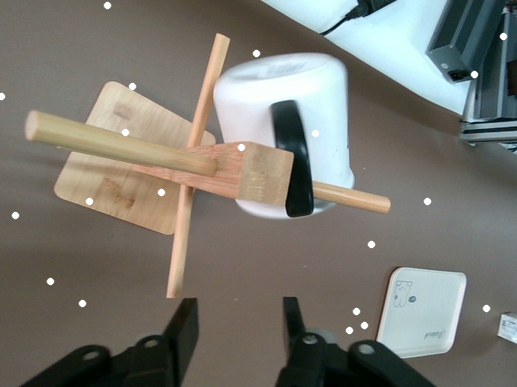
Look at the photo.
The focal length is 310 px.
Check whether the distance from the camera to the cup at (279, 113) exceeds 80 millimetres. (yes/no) Yes.
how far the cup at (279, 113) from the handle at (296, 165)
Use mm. 28
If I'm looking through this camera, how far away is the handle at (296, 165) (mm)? 151
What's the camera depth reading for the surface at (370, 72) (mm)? 612
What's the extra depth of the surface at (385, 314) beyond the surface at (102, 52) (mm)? 311
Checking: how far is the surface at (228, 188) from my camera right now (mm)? 139
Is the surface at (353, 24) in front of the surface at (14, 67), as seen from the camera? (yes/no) No.
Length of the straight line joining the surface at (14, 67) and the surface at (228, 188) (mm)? 368
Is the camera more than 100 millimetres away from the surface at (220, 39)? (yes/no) Yes.
